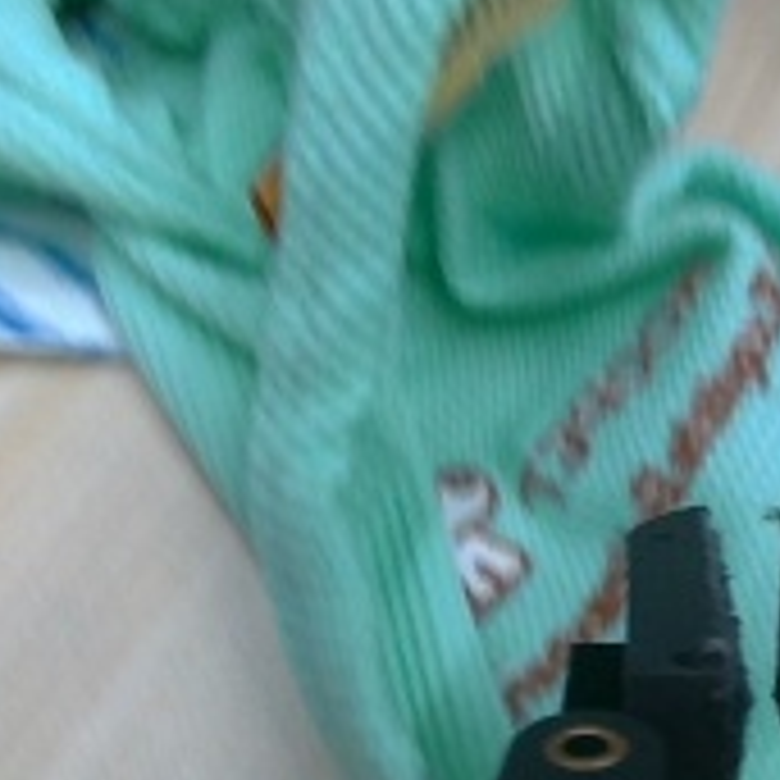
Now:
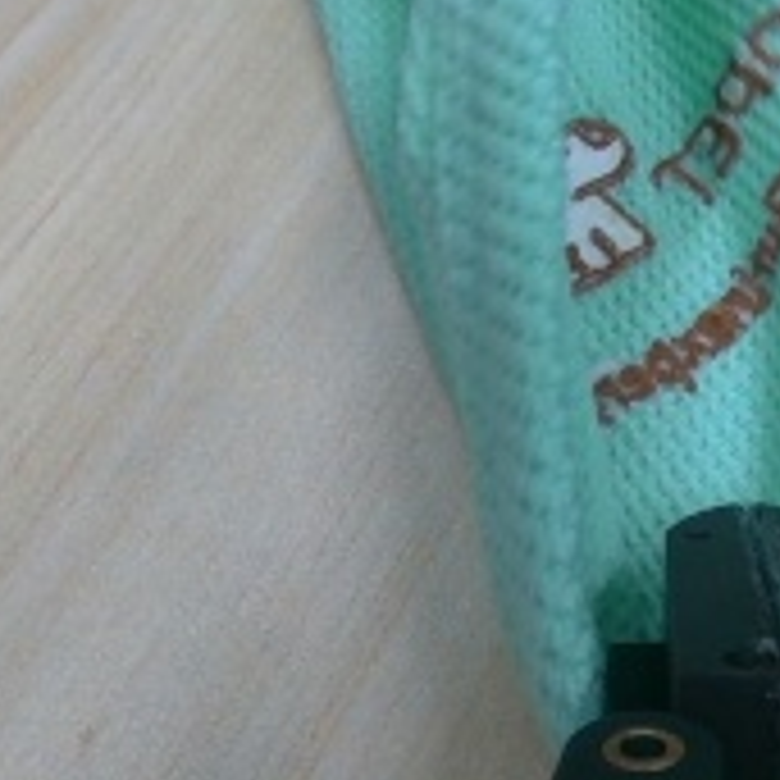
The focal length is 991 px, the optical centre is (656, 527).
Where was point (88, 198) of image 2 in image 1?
[139, 416]
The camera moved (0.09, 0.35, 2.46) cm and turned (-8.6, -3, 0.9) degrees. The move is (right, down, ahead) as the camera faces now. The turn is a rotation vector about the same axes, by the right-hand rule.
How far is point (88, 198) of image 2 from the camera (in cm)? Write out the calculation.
Match in image 1: (139, 416)
Lens distortion: small
Corrected for the turn = (139, 416) rotated by (8.6, 3, -0.9) degrees = (187, 274)
Disparity in x = 187 − 88 = 99 px
Pixels from centre = 187 − 656 = -469 px
Depth = (focal length × move right − pixels from centre × move ahead) / disparity = (991 × 0.09 − (-469) × 2.46) / 99 = (89.19 − (-1153.74)) / 99 = 1242.93 / 99 = 12.6 cm
